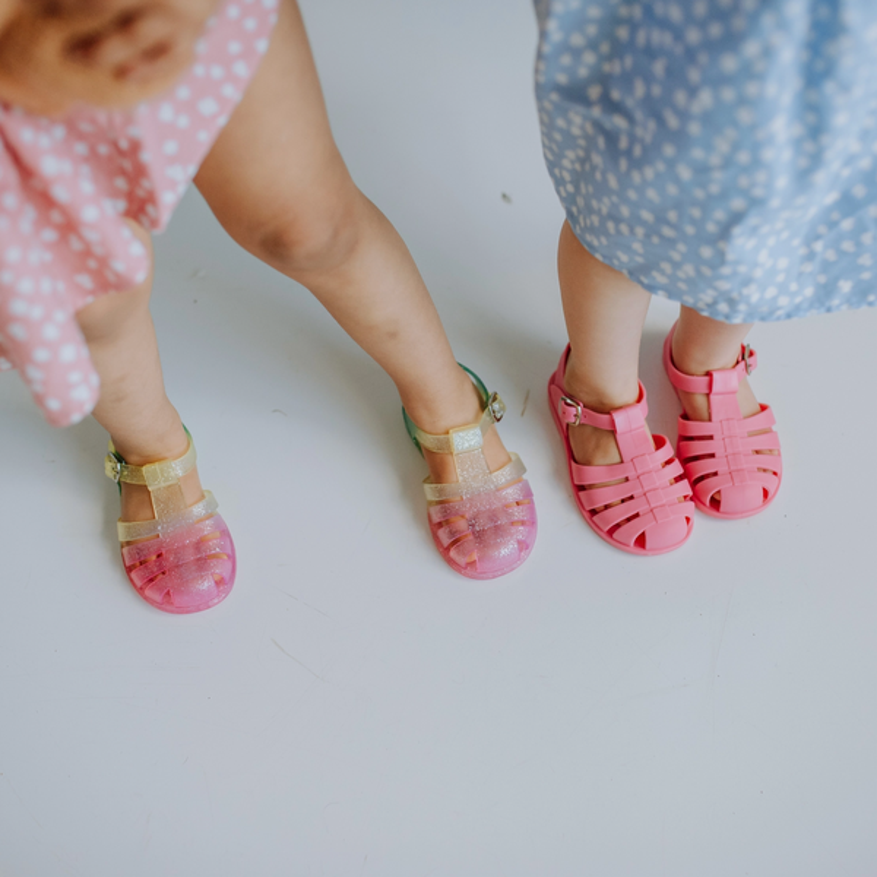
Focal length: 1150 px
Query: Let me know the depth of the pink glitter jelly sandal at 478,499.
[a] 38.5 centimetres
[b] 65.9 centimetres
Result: b
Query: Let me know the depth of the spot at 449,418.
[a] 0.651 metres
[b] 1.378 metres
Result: a
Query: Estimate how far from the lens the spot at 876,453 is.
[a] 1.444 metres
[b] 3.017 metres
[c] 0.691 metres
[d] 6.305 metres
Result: c
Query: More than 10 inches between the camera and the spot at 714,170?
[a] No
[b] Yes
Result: b
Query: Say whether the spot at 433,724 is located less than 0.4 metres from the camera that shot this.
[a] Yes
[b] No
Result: b
